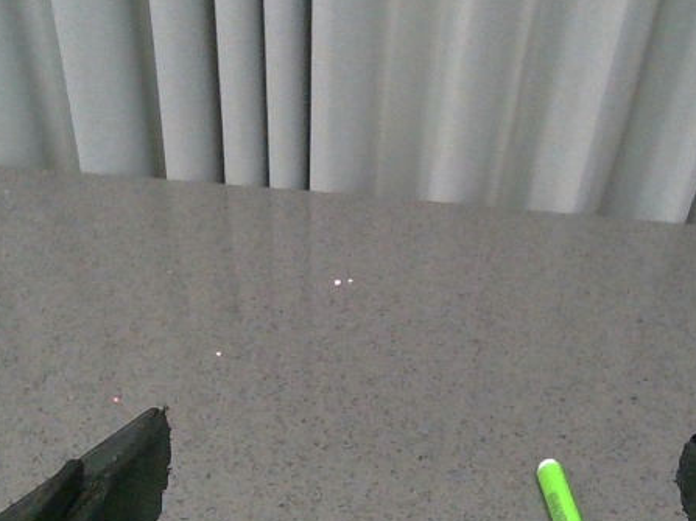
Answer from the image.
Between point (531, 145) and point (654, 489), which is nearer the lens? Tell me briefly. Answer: Comparing point (654, 489) and point (531, 145), the smaller distance from the camera belongs to point (654, 489).
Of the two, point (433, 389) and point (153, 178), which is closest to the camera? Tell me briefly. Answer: Weighing point (433, 389) against point (153, 178) for camera distance, the nearer is point (433, 389).
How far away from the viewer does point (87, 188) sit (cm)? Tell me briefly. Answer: The camera sees point (87, 188) at a depth of 71.6 cm.
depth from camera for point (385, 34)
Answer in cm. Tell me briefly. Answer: Point (385, 34) has a depth from the camera of 64.7 cm.
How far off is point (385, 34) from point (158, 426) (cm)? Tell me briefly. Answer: The direct distance between point (158, 426) and point (385, 34) works out to 61.4 cm.
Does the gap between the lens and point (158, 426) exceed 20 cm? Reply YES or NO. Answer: NO
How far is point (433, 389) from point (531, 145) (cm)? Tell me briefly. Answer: Between point (433, 389) and point (531, 145), the distance is 37.5 cm.
